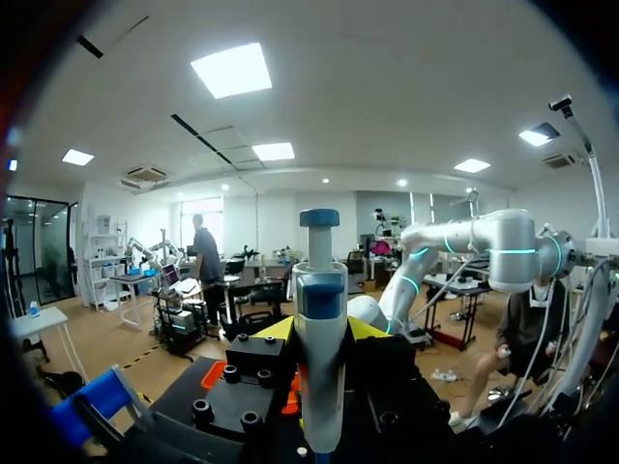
what depth is the spot at pixel (455, 155) at
A: 4.60 m
B: 7.61 m
C: 2.78 m
C
How far does the camera sit from the spot at pixel (440, 90)?
A: 0.49 m
B: 1.31 m
C: 0.80 m
D: 2.14 m
B
Would you say the spot at pixel (185, 171) or the spot at pixel (384, 220) is farther from the camera?
A: the spot at pixel (185, 171)
B: the spot at pixel (384, 220)
A
